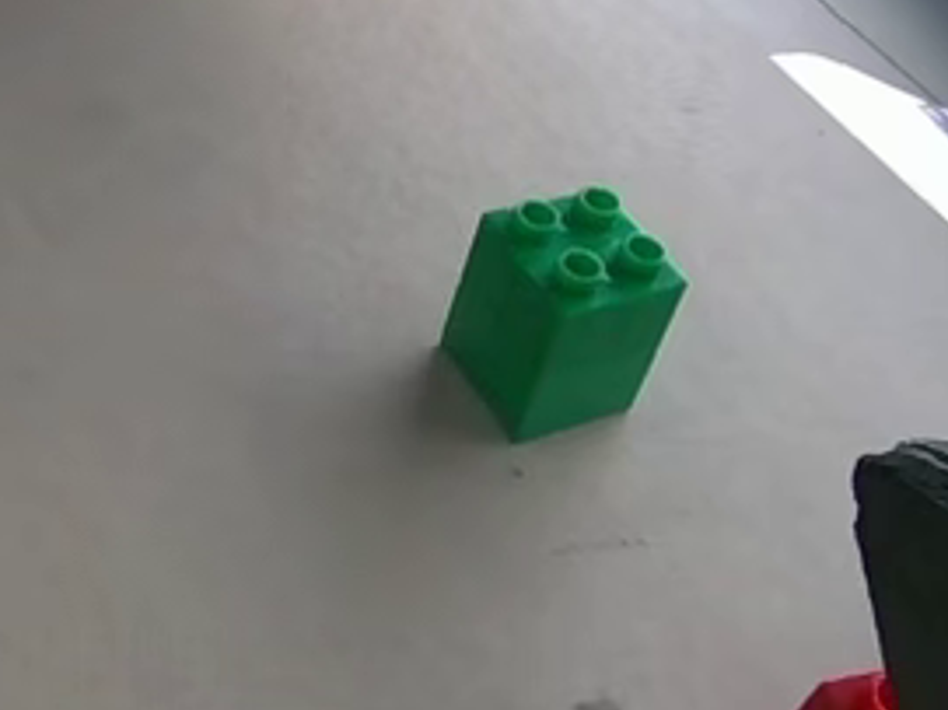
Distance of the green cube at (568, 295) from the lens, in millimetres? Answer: The depth is 260 mm.
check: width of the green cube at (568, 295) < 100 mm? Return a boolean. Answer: true
